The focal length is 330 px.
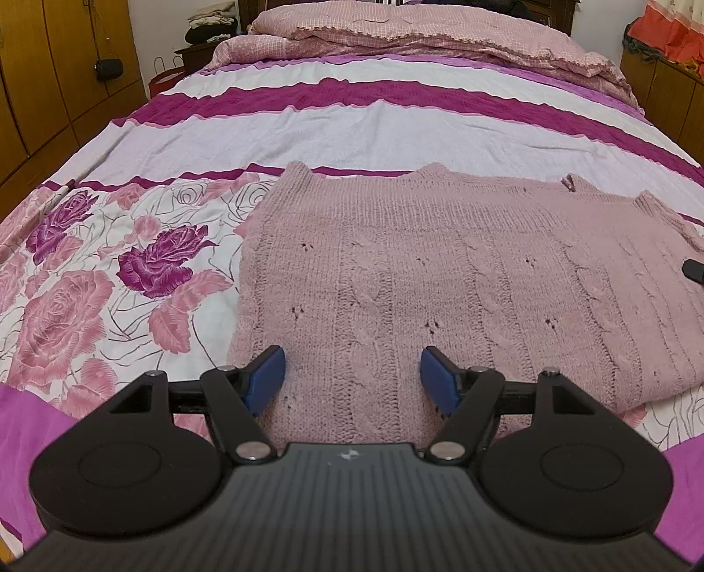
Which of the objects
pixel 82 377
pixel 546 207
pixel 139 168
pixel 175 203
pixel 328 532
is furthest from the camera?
pixel 139 168

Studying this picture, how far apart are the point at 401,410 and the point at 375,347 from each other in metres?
0.036

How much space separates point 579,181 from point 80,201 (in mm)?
604

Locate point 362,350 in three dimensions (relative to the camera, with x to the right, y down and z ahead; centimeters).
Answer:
(0.6, 3.8, 16.4)

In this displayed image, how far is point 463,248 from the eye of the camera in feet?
0.687

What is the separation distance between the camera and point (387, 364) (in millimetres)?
160

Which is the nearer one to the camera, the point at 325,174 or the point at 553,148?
the point at 325,174

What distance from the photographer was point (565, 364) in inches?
5.82

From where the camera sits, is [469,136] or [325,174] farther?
[469,136]

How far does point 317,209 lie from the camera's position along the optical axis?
0.235 m

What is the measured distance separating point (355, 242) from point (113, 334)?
7.13 inches

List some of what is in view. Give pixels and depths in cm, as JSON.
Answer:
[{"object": "bed", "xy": [395, 118], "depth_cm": 40.9}]

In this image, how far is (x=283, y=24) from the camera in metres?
0.889

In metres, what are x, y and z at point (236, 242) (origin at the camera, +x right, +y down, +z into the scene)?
(-0.088, -0.026, 0.241)

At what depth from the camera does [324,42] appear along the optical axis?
0.841 meters

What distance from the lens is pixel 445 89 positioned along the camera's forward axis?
557 millimetres

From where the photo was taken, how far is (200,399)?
3.38 inches

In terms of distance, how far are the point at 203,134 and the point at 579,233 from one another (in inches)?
18.54
